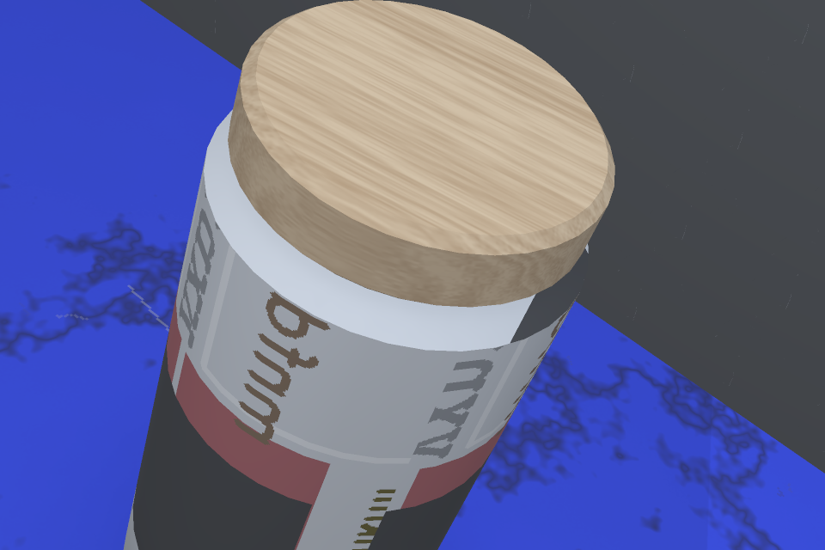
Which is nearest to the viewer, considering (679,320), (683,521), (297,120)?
(297,120)

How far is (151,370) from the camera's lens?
1.036 feet

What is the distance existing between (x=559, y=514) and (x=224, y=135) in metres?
0.172

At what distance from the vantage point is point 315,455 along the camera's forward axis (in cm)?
19.3

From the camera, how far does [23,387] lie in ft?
0.986

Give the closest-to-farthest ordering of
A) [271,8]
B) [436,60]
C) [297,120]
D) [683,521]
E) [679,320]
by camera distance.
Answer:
[297,120], [436,60], [683,521], [679,320], [271,8]

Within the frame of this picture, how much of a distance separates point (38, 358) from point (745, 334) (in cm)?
41.3

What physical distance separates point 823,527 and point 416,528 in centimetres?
18.0

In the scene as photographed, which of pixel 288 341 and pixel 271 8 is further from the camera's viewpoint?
pixel 271 8

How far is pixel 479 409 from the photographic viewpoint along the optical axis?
19.2 cm

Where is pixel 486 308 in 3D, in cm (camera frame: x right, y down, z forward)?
(1.1, 0.5, 17.8)

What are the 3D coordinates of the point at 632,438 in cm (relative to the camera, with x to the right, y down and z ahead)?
(6.6, 4.9, 34.9)

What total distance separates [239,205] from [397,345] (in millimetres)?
33

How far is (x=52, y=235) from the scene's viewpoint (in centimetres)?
34.0

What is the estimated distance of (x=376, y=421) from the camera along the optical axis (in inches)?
7.32

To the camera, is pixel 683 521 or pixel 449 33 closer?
pixel 449 33

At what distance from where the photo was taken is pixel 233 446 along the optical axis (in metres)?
0.200

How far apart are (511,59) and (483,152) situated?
0.094 feet

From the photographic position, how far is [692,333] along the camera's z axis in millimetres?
635

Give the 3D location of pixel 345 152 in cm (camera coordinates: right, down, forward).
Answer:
(-1.0, -1.8, 16.9)

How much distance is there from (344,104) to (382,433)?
53mm

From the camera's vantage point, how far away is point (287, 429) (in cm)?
19.1

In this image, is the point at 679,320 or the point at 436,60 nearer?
the point at 436,60
